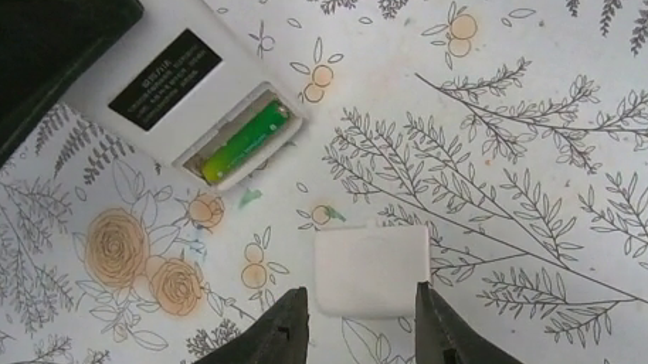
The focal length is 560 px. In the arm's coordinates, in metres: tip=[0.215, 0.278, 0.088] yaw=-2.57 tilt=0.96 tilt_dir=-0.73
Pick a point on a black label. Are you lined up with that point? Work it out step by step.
Black label: at (175, 72)
Going straight down, the gripper lands at: (431, 286)
Error right in the picture: about -0.068 m
Error up in the picture: about 0.072 m
Picture right, in the arm's axes = (cos(yaw), sin(yaw)) = (cos(-2.57), sin(-2.57)) = (-0.841, -0.541)
Picture up, in the arm's axes = (-sin(yaw), cos(yaw)) = (0.541, -0.841)
Move = error right * picture right + error up * picture up = -0.068 * (-0.841, -0.541) + 0.072 * (0.541, -0.841) = (0.096, -0.024) m
New position = tip + move = (0.215, 0.278) + (0.096, -0.024) = (0.311, 0.254) m
Length of the move = sqrt(0.096^2 + (-0.024)^2) = 0.099 m
Lined up (within 0.02 m)? 0.099 >= 0.02, so no
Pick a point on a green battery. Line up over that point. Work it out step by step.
Green battery: at (272, 118)
Going straight down, the gripper lands at: (431, 286)
Error right in the picture: about -0.057 m
Error up in the picture: about 0.065 m
Picture right, in the arm's axes = (cos(yaw), sin(yaw)) = (cos(-2.57), sin(-2.57)) = (-0.841, -0.541)
Picture up, in the arm's axes = (-sin(yaw), cos(yaw)) = (0.541, -0.841)
Move = error right * picture right + error up * picture up = -0.057 * (-0.841, -0.541) + 0.065 * (0.541, -0.841) = (0.083, -0.024) m
New position = tip + move = (0.215, 0.278) + (0.083, -0.024) = (0.298, 0.254) m
Length of the move = sqrt(0.083^2 + (-0.024)^2) = 0.086 m
Lined up to begin with (within 0.02 m)? 0.086 >= 0.02, so no
